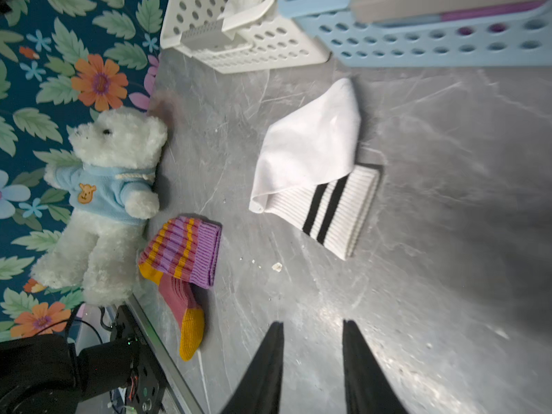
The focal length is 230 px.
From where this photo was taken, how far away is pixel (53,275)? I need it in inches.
It's about 17.3 in away.
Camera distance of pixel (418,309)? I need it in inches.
Somewhere near 5.8 in.
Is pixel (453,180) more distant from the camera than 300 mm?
no
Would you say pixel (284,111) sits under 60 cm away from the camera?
yes
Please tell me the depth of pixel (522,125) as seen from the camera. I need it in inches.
Looks like 4.7 in.
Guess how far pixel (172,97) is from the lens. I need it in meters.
0.466 m from the camera.
